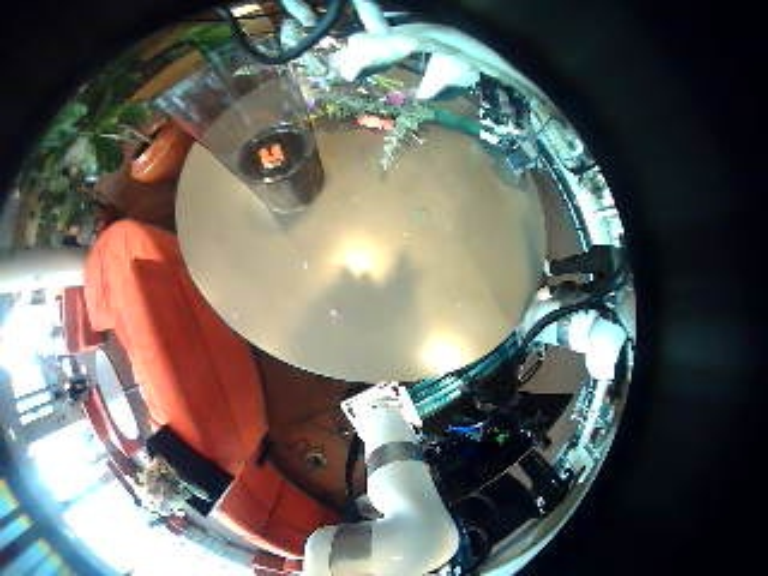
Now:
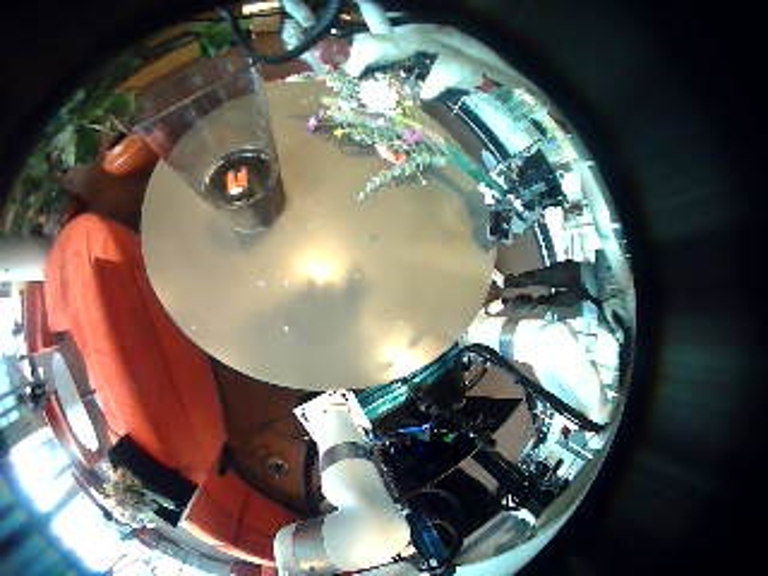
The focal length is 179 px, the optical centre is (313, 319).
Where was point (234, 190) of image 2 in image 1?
[270, 165]
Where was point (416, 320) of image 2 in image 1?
[472, 305]
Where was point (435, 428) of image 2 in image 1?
[488, 426]
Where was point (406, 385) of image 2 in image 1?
[461, 379]
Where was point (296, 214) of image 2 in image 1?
[337, 189]
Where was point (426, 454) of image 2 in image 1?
[474, 455]
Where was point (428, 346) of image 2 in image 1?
[485, 335]
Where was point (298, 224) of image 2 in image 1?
[340, 200]
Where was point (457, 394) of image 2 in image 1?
[513, 389]
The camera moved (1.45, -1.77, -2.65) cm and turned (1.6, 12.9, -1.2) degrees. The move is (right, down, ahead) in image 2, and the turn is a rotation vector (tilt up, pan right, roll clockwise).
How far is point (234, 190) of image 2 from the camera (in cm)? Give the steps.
In image 1: (270, 165)
Lens distortion: too large to triangulate
Depth by eye ~ 18.8 cm
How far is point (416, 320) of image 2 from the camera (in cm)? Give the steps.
In image 1: (472, 305)
Lens distortion: too large to triangulate
Depth by eye ~ 31.4 cm
